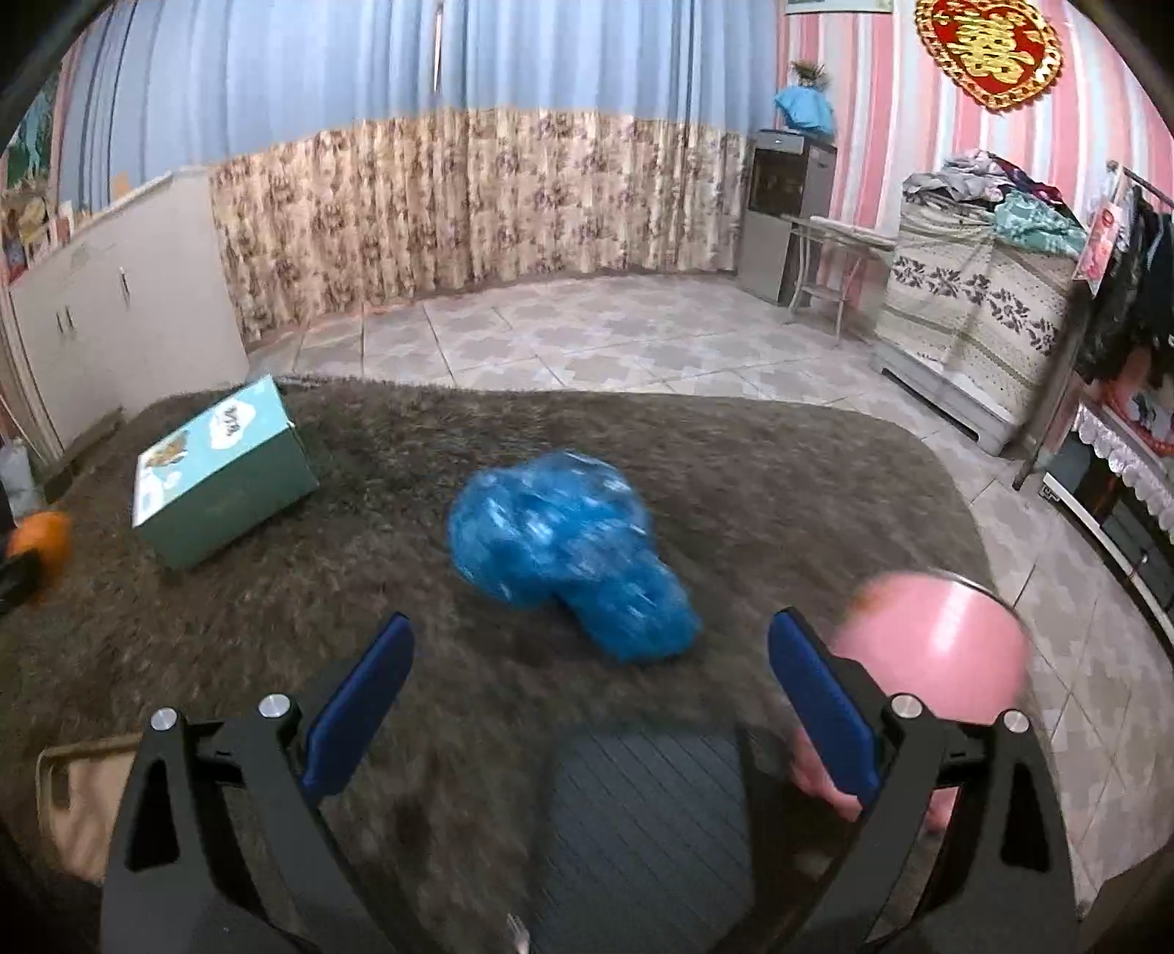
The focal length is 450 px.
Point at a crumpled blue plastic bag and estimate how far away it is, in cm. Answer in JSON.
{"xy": [569, 551], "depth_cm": 14.9}
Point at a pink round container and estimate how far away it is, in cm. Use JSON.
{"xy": [936, 643], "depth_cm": 9.6}
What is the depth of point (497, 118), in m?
1.56
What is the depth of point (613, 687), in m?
0.16
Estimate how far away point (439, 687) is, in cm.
15.4
